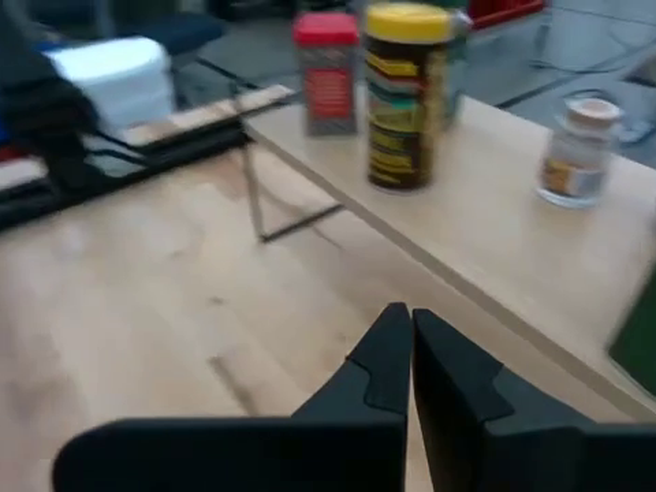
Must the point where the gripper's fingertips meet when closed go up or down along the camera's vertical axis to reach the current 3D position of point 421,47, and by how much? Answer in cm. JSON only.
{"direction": "up", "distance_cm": 12.9}

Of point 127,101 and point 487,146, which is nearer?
point 487,146

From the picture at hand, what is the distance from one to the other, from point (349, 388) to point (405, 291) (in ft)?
1.224

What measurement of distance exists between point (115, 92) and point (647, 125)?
262.8 cm

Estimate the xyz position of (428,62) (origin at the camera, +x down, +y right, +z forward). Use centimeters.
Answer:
(-10.4, 5.7, 24.5)

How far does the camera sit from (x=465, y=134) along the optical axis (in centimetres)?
36.2

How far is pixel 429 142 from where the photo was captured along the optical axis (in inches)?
11.02

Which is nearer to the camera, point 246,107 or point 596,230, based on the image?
point 596,230

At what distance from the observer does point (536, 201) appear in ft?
0.920

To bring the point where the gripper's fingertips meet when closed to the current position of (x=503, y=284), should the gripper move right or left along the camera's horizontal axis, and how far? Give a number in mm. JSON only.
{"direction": "right", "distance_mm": 73}

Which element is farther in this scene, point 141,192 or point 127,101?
point 127,101

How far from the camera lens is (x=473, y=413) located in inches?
2.33

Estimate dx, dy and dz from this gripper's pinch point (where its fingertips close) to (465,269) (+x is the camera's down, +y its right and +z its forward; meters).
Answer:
(-0.006, 0.055, 0.130)

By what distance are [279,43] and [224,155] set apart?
11.599 feet

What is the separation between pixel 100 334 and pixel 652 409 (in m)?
0.423

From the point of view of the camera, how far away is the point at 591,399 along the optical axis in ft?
1.067

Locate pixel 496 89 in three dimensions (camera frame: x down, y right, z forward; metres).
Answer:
(-1.011, 1.092, 2.758)

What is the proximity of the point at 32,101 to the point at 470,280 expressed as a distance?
0.511m

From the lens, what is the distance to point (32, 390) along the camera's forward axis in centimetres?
37.8

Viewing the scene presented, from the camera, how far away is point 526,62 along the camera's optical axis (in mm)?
3113

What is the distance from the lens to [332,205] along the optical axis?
0.554 m

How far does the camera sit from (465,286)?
0.235 m

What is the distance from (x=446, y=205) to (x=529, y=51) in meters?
3.665

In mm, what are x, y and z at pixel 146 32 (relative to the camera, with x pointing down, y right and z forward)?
(-1125, -943, 2416)

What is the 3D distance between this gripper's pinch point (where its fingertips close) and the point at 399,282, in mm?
337

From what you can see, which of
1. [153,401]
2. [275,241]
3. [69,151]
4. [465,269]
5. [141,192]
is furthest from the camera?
[141,192]

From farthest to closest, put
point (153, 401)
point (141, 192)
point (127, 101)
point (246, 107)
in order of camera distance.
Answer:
point (127, 101) > point (246, 107) > point (141, 192) > point (153, 401)
